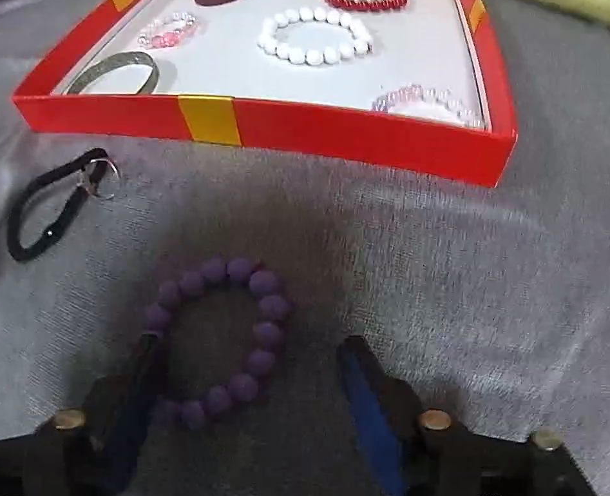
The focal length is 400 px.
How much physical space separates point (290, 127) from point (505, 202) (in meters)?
0.101

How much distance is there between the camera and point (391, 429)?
7.9 cm

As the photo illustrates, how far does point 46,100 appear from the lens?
0.170 m

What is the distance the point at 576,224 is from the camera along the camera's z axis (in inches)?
6.10

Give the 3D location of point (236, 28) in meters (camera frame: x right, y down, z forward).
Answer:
(-0.042, -0.147, 0.233)

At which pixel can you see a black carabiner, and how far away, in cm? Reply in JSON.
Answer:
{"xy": [34, 206], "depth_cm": 16.5}

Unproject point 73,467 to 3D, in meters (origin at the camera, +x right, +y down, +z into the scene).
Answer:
(-0.043, 0.044, 0.059)

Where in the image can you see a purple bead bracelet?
[270,295]

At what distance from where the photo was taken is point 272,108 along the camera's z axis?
0.151 m

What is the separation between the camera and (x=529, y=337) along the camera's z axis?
5.02 inches

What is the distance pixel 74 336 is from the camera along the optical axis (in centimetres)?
13.1

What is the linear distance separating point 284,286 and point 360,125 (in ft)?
0.227

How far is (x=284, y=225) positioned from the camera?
154 millimetres

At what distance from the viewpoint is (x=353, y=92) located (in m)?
0.191

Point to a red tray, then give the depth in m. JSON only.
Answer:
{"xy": [305, 134], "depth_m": 0.163}

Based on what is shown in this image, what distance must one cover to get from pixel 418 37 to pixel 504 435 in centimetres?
22.6

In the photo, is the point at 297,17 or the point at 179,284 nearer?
the point at 179,284

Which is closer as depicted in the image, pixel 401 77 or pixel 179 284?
pixel 179 284

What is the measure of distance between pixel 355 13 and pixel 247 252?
0.195 metres

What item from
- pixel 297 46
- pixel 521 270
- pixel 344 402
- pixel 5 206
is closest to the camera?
pixel 344 402
